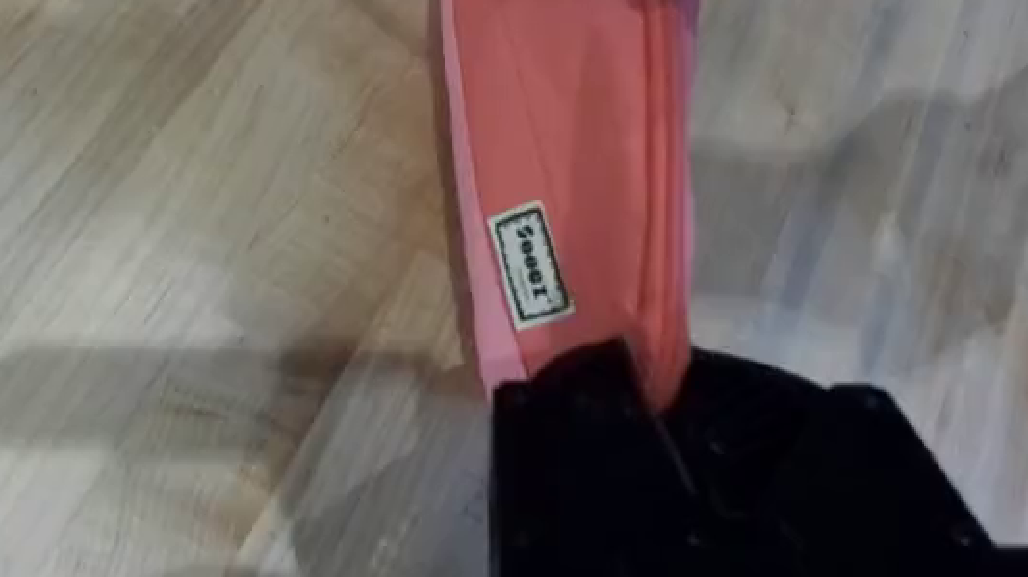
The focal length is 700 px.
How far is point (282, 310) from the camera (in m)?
0.232
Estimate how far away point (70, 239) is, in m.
0.215
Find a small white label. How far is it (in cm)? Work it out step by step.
Position in the image: (532, 266)
Opposite edges: (511, 209), (545, 322)
Size in the image = √((545 - 511)² + (322 - 209)²) = 118 px
Actual size ≈ 3.6 cm
Depth = focal length · actual size / size in the image = 700 · 3.6 / 118 = 21.4 cm
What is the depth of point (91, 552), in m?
0.202
